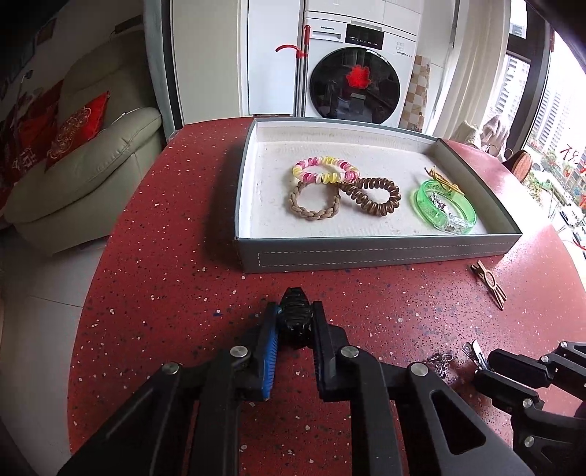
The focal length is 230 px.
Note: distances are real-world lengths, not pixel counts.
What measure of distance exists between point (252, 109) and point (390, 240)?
1209 mm

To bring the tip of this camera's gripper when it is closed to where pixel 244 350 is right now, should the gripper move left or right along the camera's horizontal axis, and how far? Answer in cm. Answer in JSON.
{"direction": "left", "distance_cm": 2.0}

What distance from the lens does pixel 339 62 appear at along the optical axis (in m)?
0.80

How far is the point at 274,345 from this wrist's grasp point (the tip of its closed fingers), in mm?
41

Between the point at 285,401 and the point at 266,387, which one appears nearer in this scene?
the point at 266,387

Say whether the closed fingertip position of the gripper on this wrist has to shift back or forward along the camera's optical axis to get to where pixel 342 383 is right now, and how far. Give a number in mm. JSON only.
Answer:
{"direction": "back", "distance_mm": 64}

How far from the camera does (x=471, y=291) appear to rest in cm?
15.2

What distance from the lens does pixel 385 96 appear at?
0.94 metres

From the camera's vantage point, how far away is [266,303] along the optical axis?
144 mm

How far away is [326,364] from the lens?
74 millimetres

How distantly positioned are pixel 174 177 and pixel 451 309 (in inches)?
12.36

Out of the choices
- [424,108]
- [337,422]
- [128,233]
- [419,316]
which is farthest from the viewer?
[424,108]

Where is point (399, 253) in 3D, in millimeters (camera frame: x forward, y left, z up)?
(151, -75, -2)

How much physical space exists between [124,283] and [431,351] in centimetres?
23.8

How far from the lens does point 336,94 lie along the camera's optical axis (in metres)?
0.95

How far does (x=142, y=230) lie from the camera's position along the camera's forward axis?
18.1cm

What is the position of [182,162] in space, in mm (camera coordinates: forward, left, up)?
(255, 148, 115)

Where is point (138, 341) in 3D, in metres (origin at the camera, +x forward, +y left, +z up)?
(0.119, 0.109, -0.063)

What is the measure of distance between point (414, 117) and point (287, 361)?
148.9 cm

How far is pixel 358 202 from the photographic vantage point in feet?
0.63

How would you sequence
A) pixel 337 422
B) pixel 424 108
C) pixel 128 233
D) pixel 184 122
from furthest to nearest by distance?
pixel 424 108, pixel 184 122, pixel 128 233, pixel 337 422

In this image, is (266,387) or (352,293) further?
(352,293)

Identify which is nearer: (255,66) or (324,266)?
(324,266)

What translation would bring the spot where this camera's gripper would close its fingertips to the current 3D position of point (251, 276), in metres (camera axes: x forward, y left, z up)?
(0.025, 0.031, 0.017)

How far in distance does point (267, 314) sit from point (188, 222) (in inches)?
5.08

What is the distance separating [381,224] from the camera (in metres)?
0.19

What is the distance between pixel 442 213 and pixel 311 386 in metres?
0.19
